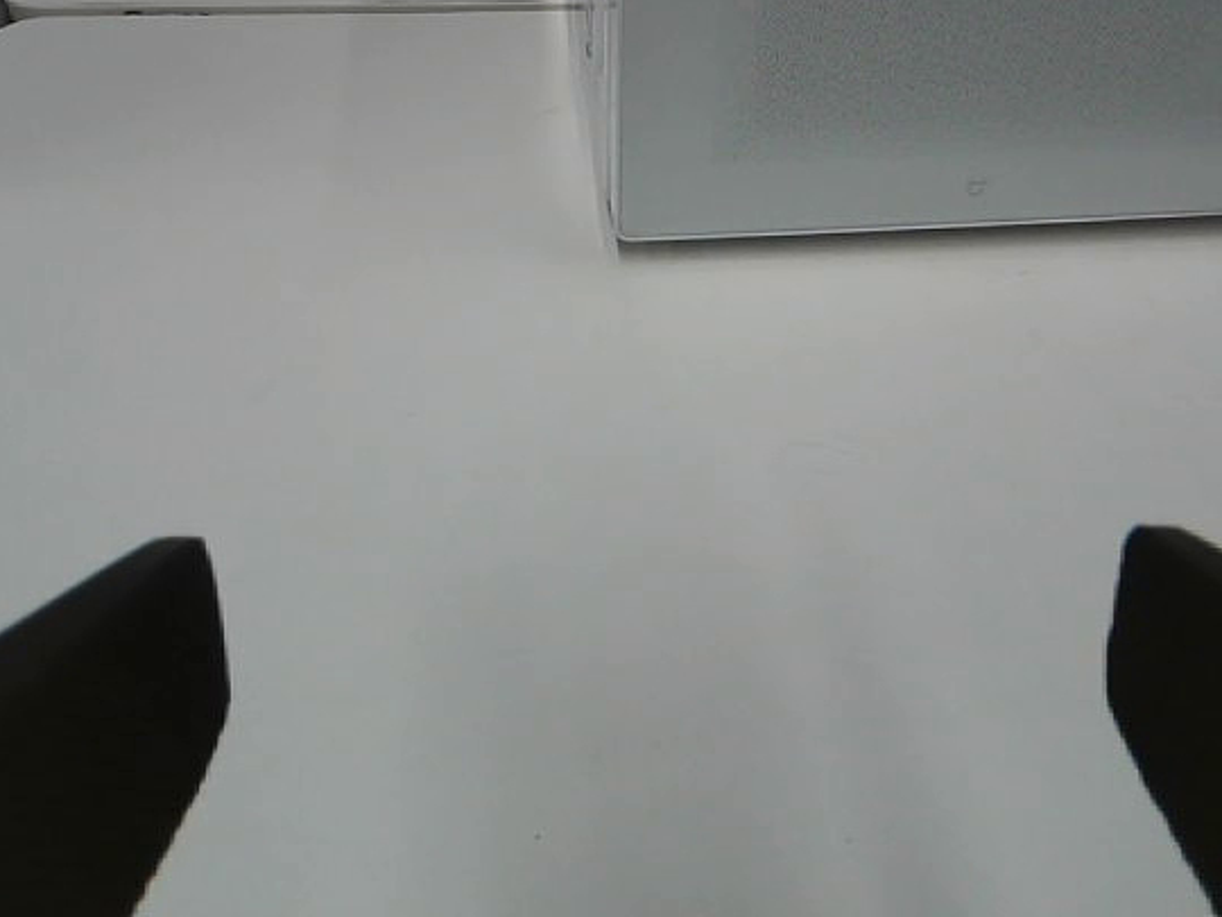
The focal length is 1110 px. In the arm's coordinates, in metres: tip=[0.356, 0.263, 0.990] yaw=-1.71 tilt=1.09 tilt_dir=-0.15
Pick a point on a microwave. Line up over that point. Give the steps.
Microwave: at (842, 28)
Where the gripper would land: below the image
Gap right in the image ≈ 0.075 m
Gap up in the image ≈ 0.337 m
Image right, in the arm's axes = (cos(yaw), sin(yaw)) = (cos(-1.71), sin(-1.71)) = (-0.139, -0.990)
Image up, in the arm's axes = (-sin(yaw), cos(yaw)) = (0.990, -0.139)
Move = gap right * image right + gap up * image up = 0.075 * (-0.139, -0.990) + 0.337 * (0.990, -0.139) = (0.323, -0.121) m
Target = tip + move = (0.356, 0.263) + (0.323, -0.121) = (0.679, 0.142) m
Distance to move = sqrt(0.323^2 + (-0.121)^2) = 0.345 m
Already lined up (within 0.02 m)? 0.345 >= 0.02, so no
